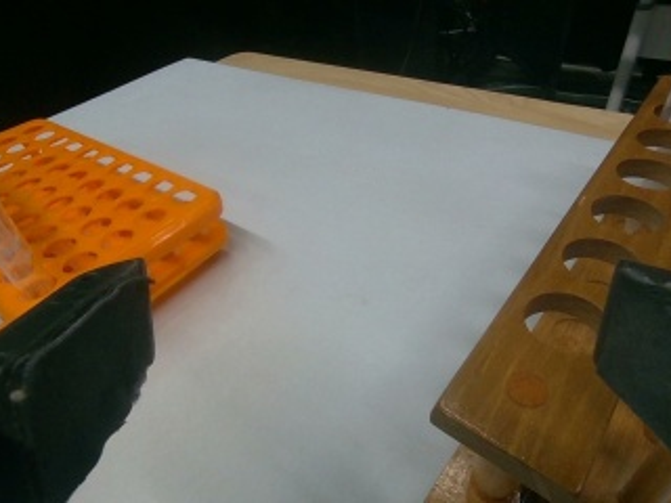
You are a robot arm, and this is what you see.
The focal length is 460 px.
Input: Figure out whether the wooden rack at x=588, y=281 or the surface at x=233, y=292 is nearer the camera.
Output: wooden rack at x=588, y=281
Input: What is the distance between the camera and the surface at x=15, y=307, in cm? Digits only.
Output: 20.8
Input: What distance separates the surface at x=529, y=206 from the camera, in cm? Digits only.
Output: 30.7
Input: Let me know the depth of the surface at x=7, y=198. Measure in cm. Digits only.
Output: 28.9
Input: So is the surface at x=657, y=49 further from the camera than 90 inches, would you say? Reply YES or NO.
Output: NO
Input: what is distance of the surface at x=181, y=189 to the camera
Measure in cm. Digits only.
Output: 27.8
